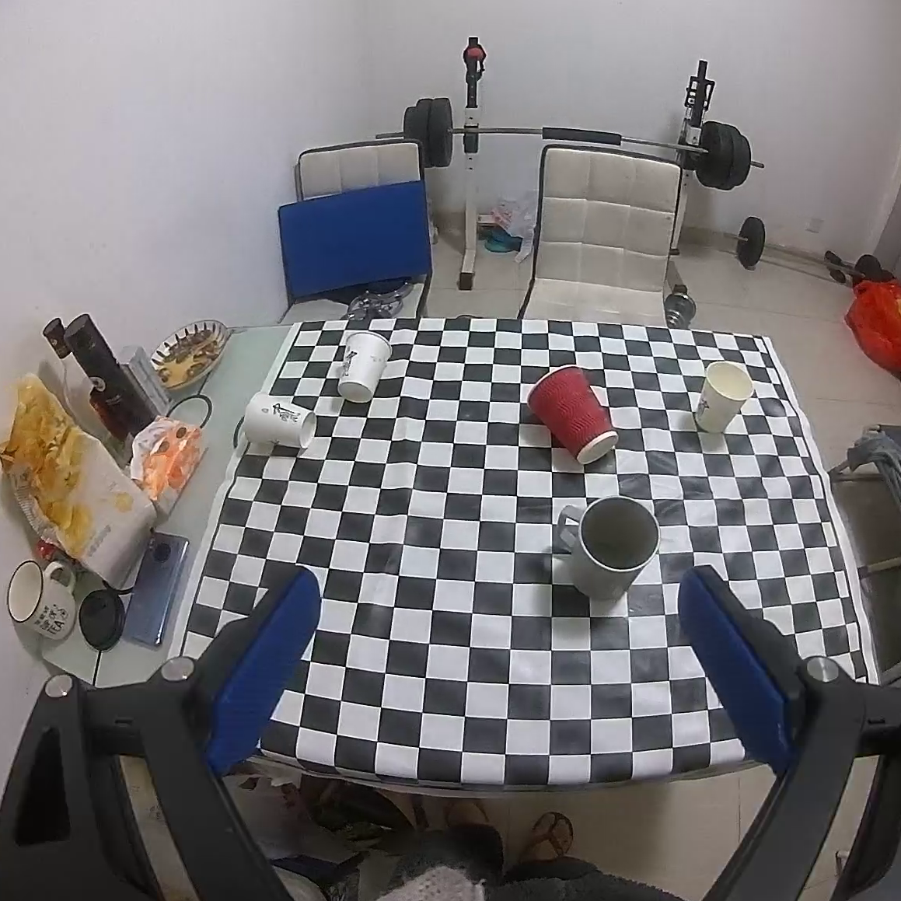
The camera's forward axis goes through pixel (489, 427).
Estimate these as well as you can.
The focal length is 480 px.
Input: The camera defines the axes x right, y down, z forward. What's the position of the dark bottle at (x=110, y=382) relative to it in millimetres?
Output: (-548, -74, 513)
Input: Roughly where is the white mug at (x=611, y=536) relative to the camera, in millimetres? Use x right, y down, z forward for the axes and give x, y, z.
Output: (125, 112, 500)
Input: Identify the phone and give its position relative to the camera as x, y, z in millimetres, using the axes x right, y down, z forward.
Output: (-451, 188, 500)
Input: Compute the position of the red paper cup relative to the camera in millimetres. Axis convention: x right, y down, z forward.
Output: (85, -43, 599)
